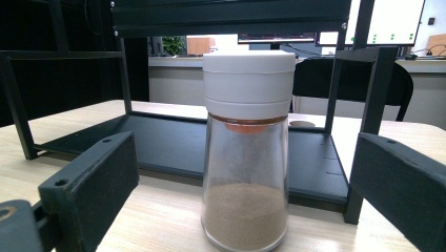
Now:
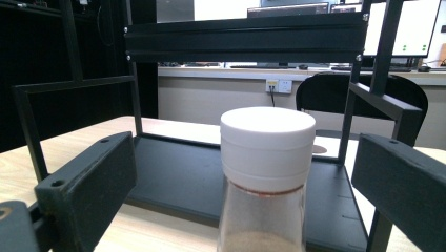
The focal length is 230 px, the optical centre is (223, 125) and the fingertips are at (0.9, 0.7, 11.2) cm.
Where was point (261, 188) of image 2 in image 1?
[243, 116]
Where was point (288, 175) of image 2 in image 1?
[270, 102]
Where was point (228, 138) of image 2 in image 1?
[210, 67]
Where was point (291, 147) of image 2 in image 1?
[273, 72]
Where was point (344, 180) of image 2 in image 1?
[330, 146]
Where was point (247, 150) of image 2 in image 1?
[229, 76]
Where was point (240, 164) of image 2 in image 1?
[222, 92]
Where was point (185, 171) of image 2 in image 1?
[174, 141]
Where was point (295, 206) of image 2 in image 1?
[278, 139]
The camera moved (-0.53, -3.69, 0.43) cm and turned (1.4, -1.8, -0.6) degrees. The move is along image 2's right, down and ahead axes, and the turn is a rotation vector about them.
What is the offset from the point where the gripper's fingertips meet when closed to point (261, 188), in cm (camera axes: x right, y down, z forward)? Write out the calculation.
Match in image 1: (243, 116)
Lens distortion: small
Corrected for the turn = (243, 116) rotated by (-1.4, 1.8, 0.6) degrees = (250, 122)
Disparity in y = 122 - 188 = -66 px
Pixels from centre = 122 - 125 = -3 px
Depth = (focal length · move down - pixels from centre · move ahead) / disparity = (230 · (-3.69) - (-3) · 0.43) / (-66) = (-848.7 - (-1.29)) / (-66) = -847.41 / (-66) = 12.8 cm
Right of the camera = (x - centre x) · depth / focal length = (261 - 223) · 12.8 / 230 = 2.1 cm
Down from the camera = (y - centre y) · depth / focal length = (188 - 125) · 12.8 / 230 = 3.5 cm
From the fingertips = (right, down, depth) - fingertips = (2.1, 3.5, 12.8) - (0.9, 0.7, 11.2) = (1.2, 2.8, 1.6) cm
Is that point where the fingertips would close? no
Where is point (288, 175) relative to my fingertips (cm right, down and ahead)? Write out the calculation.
Match in image 1: (270, 102)
Lens distortion: small
Corrected for the turn = (270, 102) rotated by (-1.4, 1.8, 0.6) degrees = (278, 108)
Disparity in y = 108 - 175 = -67 px
Pixels from centre = 108 - 125 = -17 px
Depth = (focal length · move down - pixels from centre · move ahead) / disparity = (230 · (-3.69) - (-17) · 0.43) / (-67) = (-848.7 - (-7.31)) / (-67) = -841.39 / (-67) = 12.6 cm
Right of the camera = (x - centre x) · depth / focal length = (288 - 223) · 12.6 / 230 = 3.6 cm
Down from the camera = (y - centre y) · depth / focal length = (175 - 125) · 12.6 / 230 = 2.7 cm
From the fingertips = (right, down, depth) - fingertips = (3.6, 2.7, 12.6) - (0.9, 0.7, 11.2) = (2.7, 2.0, 1.4) cm
Is that point where the fingertips would close? no
